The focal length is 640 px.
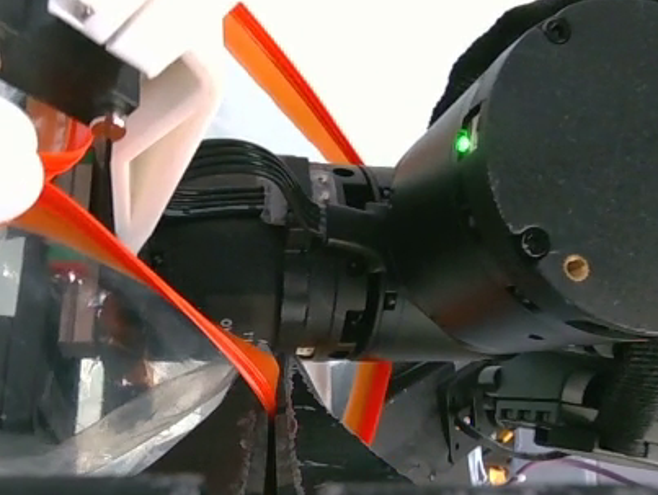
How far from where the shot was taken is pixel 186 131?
0.125m

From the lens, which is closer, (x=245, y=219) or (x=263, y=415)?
(x=263, y=415)

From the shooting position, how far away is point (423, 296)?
0.506ft

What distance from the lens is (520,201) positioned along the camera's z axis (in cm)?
12.1

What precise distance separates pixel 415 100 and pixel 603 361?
1.168 feet

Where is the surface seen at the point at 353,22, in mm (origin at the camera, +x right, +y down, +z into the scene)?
(15, -153, 442)

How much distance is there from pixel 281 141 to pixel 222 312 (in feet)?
0.772

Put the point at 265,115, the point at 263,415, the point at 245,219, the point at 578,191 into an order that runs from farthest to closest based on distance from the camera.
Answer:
the point at 265,115 > the point at 245,219 > the point at 578,191 > the point at 263,415

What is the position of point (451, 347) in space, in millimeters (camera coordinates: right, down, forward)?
(32, 27, 173)

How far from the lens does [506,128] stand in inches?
4.86

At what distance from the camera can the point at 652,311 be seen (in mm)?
122

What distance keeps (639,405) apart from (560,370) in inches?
1.05

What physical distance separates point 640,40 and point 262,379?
0.327 feet

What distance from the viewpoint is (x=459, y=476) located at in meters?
0.543

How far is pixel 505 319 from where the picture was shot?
137 millimetres

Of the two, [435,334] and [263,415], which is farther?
[435,334]

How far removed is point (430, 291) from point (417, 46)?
1.297 ft

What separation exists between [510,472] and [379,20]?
0.443 meters

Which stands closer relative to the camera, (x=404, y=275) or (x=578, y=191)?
(x=578, y=191)

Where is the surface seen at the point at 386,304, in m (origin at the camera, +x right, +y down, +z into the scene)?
(0.014, 0.014, 0.163)

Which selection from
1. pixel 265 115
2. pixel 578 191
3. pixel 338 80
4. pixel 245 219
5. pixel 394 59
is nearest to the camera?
pixel 578 191

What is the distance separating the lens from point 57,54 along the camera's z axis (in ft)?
0.329

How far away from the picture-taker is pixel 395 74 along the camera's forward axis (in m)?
0.482
